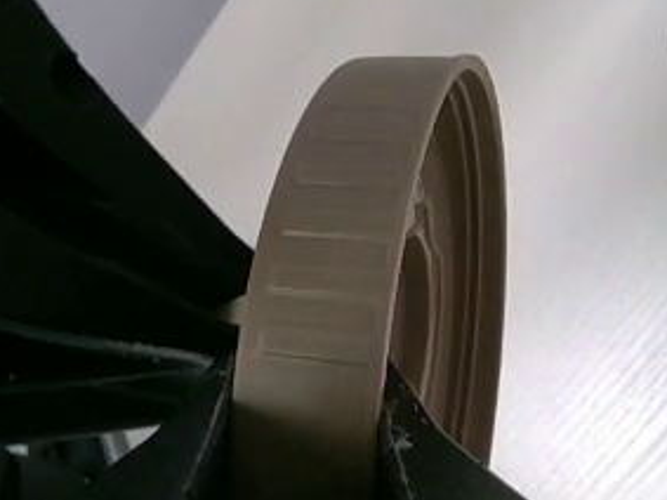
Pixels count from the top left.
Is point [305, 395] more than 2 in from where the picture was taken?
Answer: Yes
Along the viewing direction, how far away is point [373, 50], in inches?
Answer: 22.2
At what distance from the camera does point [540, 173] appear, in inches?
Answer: 17.3
